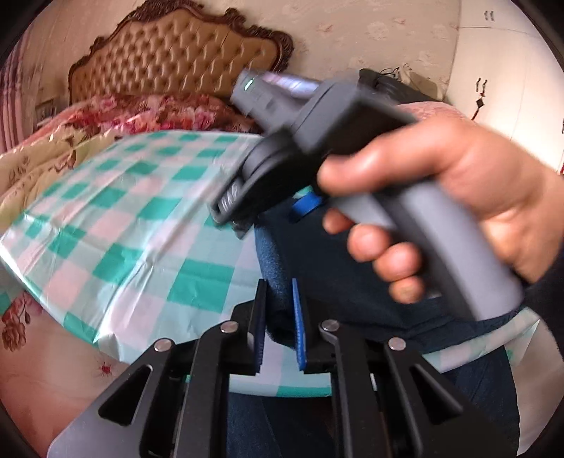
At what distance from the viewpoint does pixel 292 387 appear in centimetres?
14.1

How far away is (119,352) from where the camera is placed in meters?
0.131

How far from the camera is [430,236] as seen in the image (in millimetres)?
78

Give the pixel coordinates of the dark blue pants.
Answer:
[289, 254]

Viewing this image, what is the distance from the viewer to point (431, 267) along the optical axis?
0.258ft

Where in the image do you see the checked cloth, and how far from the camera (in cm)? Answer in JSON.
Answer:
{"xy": [116, 215], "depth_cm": 25.8}

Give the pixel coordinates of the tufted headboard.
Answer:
(176, 53)

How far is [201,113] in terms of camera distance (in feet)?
2.991

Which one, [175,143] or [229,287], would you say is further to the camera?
[175,143]

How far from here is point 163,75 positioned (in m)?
1.126

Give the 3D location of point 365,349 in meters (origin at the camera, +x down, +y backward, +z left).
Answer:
(0.042, -0.065, -0.030)

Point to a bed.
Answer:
[53, 159]

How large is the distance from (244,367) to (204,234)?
8.43 inches

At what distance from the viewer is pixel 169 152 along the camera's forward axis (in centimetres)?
45.1

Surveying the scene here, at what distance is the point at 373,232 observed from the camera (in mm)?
94

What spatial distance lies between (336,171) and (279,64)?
153.4cm

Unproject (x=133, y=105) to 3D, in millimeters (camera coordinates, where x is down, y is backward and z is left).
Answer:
(-800, -961, 935)

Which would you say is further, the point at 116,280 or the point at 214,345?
the point at 116,280

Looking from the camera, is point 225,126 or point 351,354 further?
point 225,126

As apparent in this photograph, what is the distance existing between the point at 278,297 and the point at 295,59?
1624 millimetres

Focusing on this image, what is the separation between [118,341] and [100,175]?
374 mm
